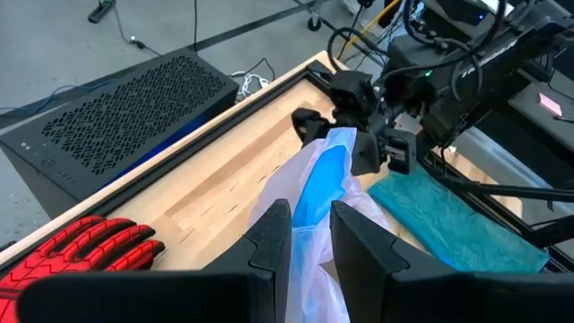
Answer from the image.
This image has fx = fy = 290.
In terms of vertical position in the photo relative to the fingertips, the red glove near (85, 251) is further down.
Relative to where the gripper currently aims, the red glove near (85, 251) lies 26.8 cm to the left and 17.1 cm down.
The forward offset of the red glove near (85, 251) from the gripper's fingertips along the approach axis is 20.5 cm.
